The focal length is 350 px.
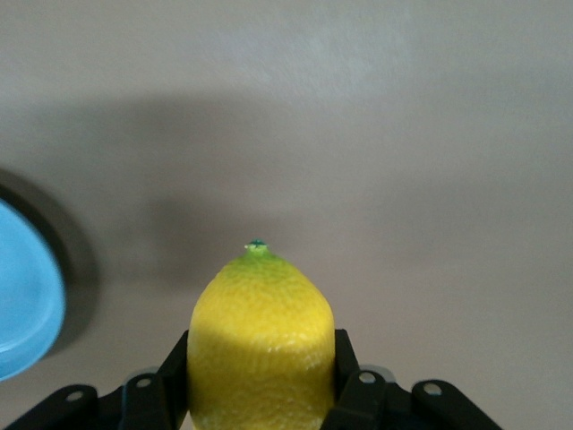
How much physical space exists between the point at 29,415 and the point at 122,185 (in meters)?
0.21

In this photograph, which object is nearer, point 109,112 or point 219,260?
point 109,112

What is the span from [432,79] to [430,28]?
3.8 cm

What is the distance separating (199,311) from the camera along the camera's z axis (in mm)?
127

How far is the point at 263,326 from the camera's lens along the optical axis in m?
0.11

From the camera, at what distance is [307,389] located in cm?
11.3

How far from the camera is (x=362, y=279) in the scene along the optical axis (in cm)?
33.5

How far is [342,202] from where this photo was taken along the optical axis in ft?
1.00

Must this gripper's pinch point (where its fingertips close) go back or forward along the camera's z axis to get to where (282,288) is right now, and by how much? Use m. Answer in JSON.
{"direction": "back", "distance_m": 0.040}

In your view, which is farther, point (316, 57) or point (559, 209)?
point (559, 209)

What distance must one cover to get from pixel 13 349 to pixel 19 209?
129mm

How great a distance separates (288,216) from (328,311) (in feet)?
0.58

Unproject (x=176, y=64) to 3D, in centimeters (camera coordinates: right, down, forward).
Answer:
(-8.3, -11.3, 25.7)

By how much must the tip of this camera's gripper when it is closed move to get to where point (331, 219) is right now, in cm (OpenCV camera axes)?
(4.9, -5.7, 14.7)

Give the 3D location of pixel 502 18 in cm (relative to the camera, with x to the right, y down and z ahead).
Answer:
(16.7, -15.4, 26.7)

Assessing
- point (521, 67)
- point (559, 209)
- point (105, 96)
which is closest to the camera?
point (105, 96)

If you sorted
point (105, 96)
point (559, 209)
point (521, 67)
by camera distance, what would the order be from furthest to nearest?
point (559, 209) > point (521, 67) > point (105, 96)

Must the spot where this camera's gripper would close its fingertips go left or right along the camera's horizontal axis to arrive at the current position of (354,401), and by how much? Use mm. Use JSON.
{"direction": "right", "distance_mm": 30}

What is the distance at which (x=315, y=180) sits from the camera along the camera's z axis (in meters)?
0.30

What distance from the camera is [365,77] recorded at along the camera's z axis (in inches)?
10.73

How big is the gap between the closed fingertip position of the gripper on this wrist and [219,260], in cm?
16.0

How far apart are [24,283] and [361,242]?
296mm

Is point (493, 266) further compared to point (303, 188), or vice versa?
point (493, 266)

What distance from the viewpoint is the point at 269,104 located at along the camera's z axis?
273mm

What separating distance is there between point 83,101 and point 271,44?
0.15 metres

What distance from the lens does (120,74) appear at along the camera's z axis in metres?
0.26

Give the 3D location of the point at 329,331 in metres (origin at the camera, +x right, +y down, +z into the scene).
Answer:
(0.015, 0.042, 0.127)
